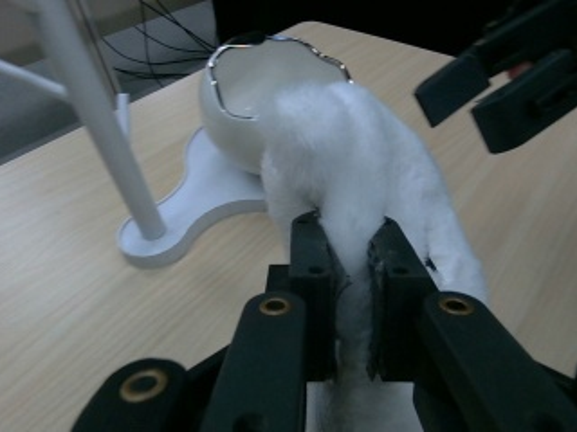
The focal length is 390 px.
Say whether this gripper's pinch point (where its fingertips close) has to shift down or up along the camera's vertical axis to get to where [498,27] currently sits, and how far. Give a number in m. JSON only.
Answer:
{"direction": "up", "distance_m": 0.111}

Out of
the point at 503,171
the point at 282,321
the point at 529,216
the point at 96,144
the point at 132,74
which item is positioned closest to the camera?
the point at 282,321

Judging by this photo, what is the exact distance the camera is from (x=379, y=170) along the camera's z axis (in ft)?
0.328

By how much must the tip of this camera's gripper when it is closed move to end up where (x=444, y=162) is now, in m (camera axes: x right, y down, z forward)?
(0.140, -0.061, 0.269)

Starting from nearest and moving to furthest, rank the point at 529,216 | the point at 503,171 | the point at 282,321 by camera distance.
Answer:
the point at 282,321
the point at 529,216
the point at 503,171

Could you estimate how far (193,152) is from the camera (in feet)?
1.304

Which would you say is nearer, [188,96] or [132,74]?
[188,96]

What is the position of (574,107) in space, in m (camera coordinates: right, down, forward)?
(0.117, -0.045, 0.152)

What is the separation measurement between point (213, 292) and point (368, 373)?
0.219 m

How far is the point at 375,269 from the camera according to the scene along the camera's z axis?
0.084 metres

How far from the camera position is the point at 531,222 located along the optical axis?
0.320 metres

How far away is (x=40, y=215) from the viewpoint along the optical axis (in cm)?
36.8

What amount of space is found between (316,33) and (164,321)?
20.75 inches

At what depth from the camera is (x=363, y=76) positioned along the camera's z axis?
0.518m

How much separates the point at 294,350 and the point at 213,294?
0.794 feet

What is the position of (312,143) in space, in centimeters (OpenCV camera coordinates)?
(0.6, -1.8, 9.5)

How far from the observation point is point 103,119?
0.800 ft

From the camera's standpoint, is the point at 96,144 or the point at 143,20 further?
the point at 143,20

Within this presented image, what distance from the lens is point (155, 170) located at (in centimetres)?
40.4

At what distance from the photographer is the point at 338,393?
0.305ft

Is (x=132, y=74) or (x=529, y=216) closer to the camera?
(x=529, y=216)

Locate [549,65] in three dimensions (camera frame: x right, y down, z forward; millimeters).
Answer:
(103, -59, 147)

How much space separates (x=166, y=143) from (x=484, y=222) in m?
0.332

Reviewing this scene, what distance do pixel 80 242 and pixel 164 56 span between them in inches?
75.85

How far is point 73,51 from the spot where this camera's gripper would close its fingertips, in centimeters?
19.1

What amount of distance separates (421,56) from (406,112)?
158 mm

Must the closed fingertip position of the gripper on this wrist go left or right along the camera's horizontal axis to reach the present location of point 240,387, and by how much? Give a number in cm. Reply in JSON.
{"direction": "left", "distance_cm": 2.2}
